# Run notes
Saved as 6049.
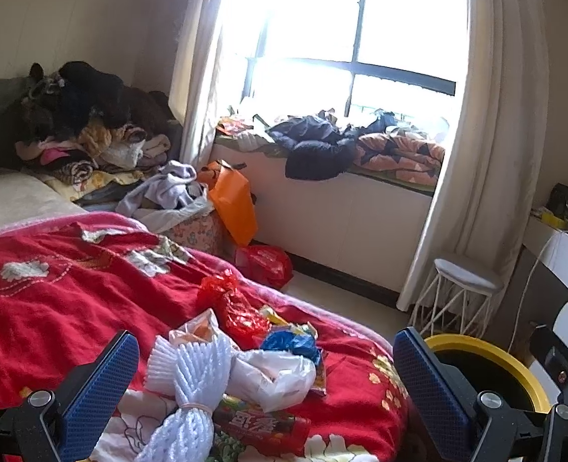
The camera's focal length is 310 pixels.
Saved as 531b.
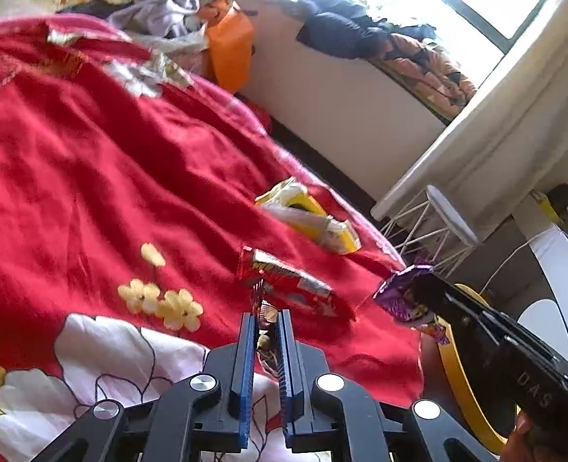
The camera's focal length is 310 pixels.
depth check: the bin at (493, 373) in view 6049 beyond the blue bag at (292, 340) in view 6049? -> Yes
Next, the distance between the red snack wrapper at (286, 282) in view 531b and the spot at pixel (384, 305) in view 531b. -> Somewhere around 8.1cm.
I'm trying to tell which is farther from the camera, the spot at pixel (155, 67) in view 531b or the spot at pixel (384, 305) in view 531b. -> The spot at pixel (155, 67) in view 531b, I'd say.
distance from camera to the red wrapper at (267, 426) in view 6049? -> It's about 23.6cm away.
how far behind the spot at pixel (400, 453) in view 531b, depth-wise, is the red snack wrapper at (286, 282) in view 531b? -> The red snack wrapper at (286, 282) in view 531b is farther by 16.7cm.
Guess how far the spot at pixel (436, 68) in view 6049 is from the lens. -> It's 185.4cm away.
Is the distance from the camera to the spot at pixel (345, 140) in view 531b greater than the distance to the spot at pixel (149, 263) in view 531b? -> Yes
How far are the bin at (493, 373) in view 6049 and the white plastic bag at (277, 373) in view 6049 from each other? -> Somewhere around 44.8cm.
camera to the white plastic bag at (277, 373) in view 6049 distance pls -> Looks like 25.3cm.
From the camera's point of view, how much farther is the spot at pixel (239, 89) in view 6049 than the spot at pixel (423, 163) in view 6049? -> Roughly 81.1cm farther from the camera.
